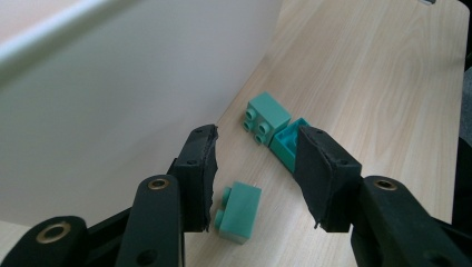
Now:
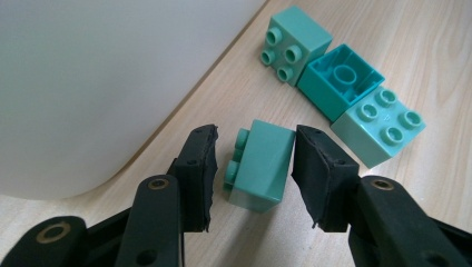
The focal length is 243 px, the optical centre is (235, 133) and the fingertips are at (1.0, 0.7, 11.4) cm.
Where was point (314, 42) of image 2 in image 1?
[278, 121]
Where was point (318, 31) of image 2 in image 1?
[282, 111]
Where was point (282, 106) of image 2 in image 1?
[258, 162]
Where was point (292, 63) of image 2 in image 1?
[263, 134]
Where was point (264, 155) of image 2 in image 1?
[240, 207]
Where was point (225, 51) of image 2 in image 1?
[219, 118]
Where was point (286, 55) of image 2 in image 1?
[259, 128]
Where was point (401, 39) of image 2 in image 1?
[351, 104]
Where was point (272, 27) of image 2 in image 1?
[249, 108]
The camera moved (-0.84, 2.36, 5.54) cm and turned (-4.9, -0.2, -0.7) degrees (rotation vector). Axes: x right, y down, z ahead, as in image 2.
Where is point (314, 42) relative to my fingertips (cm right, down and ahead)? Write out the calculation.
Match in image 1: (278, 121)
Lens distortion: small
With the camera's turn undone = (278, 121) rotated by (4.9, 0.2, 0.7) degrees = (279, 101)
Parallax in y = 101 − 42 = 59 px
Pixels from centre = 101 − 133 = -32 px
Depth = (focal length × move down − pixels from centre × move ahead) ÷ parallax = (243 × 2.36 − (-32) × 5.54) ÷ 59 = (573.48 − (-177.28)) ÷ 59 = 750.76 ÷ 59 = 12.7 cm
Right of the camera = (x − centre x) × depth ÷ focal length = (314 − 235) × 12.7 ÷ 243 = 4.1 cm
Down from the camera = (y − centre y) × depth ÷ focal length = (42 − 133) × 12.7 ÷ 243 = -4.8 cm
From the fingertips = (right, down, depth) − fingertips = (4.1, -4.8, 12.7) − (1.0, 0.7, 11.4) = (3.1, -5.5, 1.3) cm
Between the fingers? no
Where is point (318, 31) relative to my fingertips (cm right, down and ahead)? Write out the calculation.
Match in image 1: (282, 111)
Lens distortion: small
With the camera's turn undone = (282, 111) rotated by (4.9, 0.2, 0.7) degrees = (284, 90)
Parallax in y = 90 − 31 = 59 px
Pixels from centre = 90 − 133 = -43 px
Depth = (focal length × move down − pixels from centre × move ahead) ÷ parallax = (243 × 2.36 − (-43) × 5.54) ÷ 59 = (573.48 − (-238.22)) ÷ 59 = 811.7 ÷ 59 = 13.8 cm
Right of the camera = (x − centre x) × depth ÷ focal length = (318 − 235) × 13.8 ÷ 243 = 4.7 cm
Down from the camera = (y − centre y) × depth ÷ focal length = (31 − 133) × 13.8 ÷ 243 = -5.8 cm
From the fingertips = (right, down, depth) − fingertips = (4.7, -5.8, 13.8) − (1.0, 0.7, 11.4) = (3.7, -6.5, 2.4) cm
Between the fingers? no
